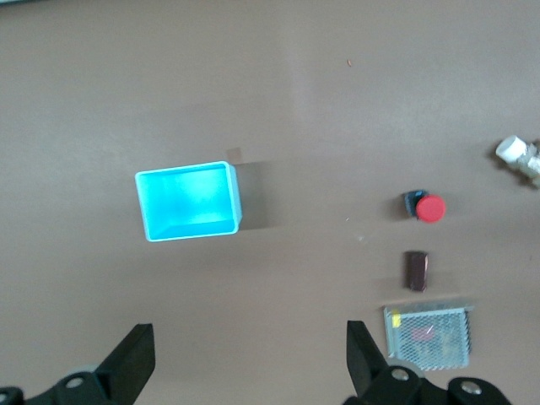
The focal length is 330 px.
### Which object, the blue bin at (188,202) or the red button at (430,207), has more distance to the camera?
the blue bin

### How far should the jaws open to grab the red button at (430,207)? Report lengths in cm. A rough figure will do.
4 cm

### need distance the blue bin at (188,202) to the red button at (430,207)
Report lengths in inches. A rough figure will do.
15 in

